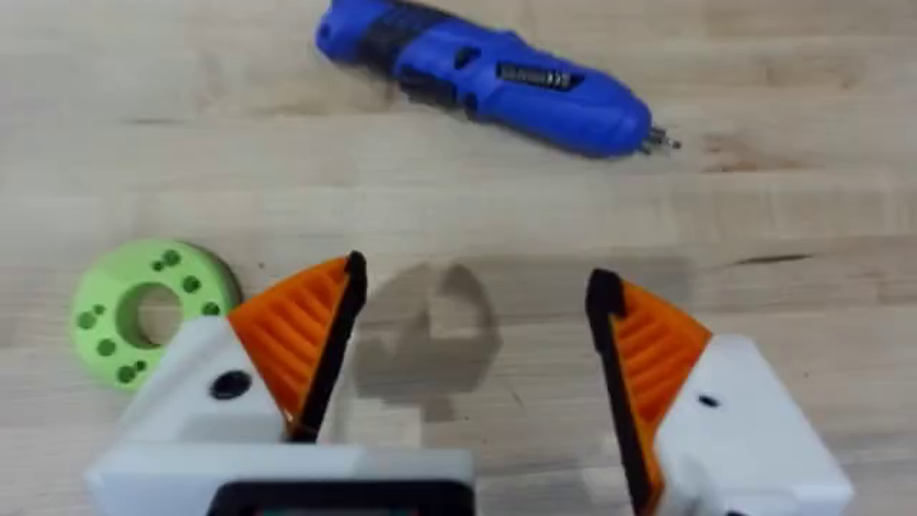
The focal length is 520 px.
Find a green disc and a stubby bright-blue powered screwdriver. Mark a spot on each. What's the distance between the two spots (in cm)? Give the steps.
Green disc: at (154, 263), depth ≈ 30.1 cm
Stubby bright-blue powered screwdriver: at (463, 65), depth ≈ 30.2 cm
Gap across the image ≈ 21.1 cm
Depth gap = 30.2 − 30.1 = 0.1 cm
Straight-line distance = √(gap across the image² + depth gap²) = √(21.1² + 0.1²) = 21.1 cm
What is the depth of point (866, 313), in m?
0.337
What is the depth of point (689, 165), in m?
0.342
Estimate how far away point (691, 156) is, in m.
0.343
